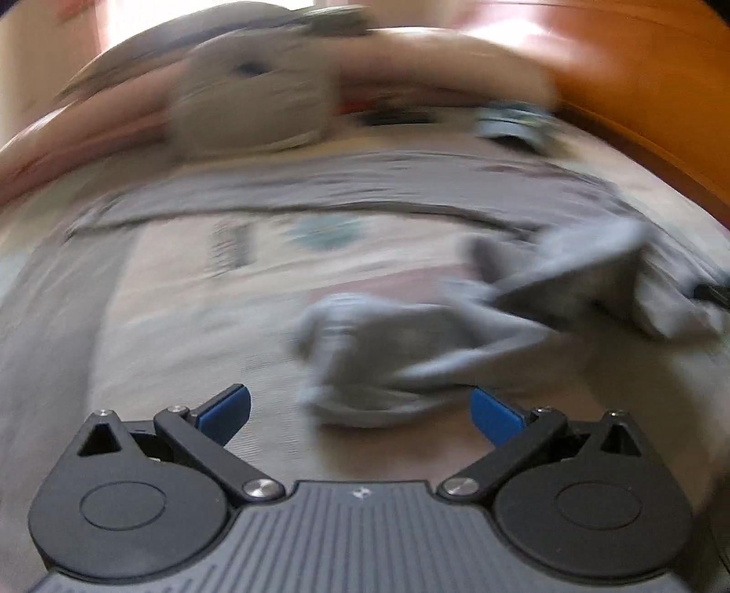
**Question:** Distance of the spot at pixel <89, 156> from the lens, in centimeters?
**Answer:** About 56.7 centimeters.

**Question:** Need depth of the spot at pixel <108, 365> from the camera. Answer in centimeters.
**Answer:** Roughly 19.7 centimeters from the viewpoint.

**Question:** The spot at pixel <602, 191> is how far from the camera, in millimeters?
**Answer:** 393 millimeters from the camera.

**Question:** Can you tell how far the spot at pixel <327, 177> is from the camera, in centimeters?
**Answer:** It's about 40.7 centimeters away.

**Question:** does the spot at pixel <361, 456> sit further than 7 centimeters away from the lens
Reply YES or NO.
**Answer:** YES

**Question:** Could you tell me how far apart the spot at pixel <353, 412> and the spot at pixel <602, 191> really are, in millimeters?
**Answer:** Roughly 482 millimeters.

